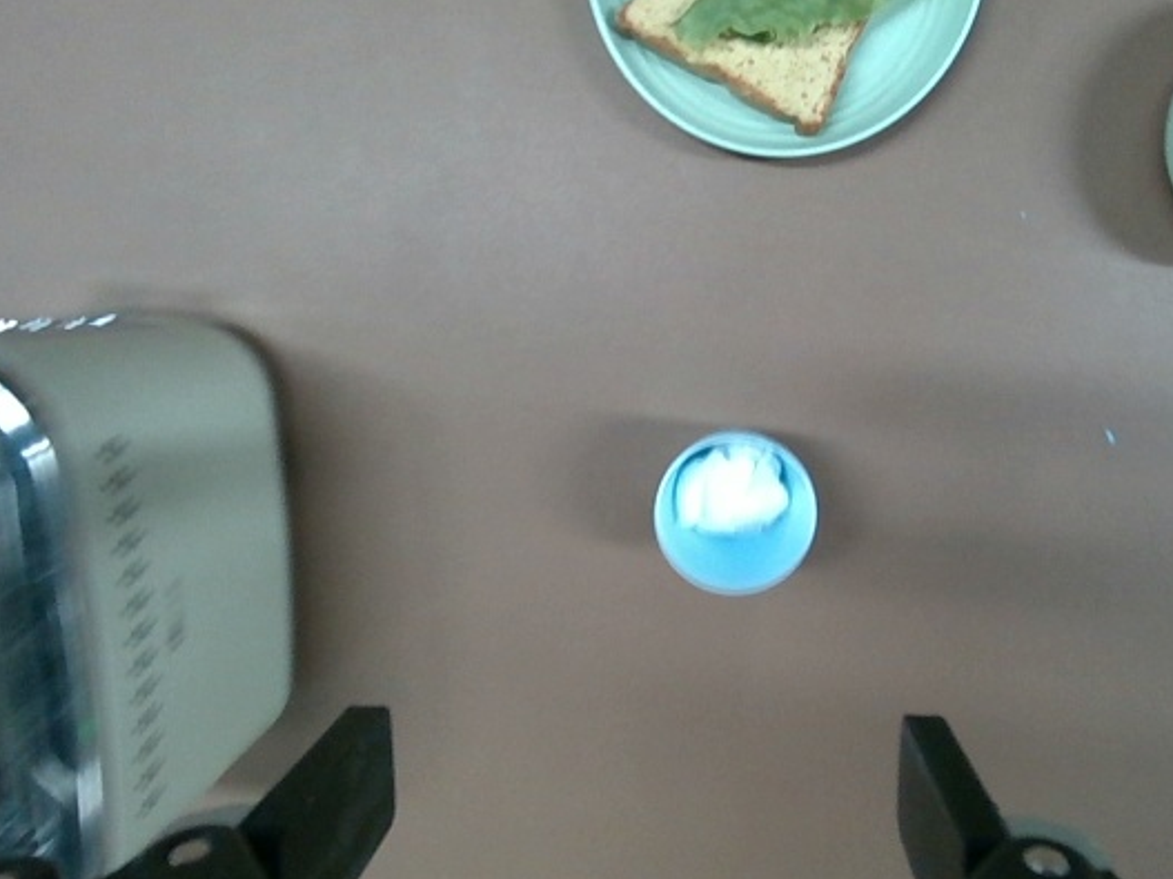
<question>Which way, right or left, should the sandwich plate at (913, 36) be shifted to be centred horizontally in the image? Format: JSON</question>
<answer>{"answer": "left"}</answer>
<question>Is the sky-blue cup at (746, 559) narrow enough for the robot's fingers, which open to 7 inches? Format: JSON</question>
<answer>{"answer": true}</answer>
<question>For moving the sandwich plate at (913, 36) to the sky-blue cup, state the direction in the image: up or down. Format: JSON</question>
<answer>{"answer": "down"}</answer>
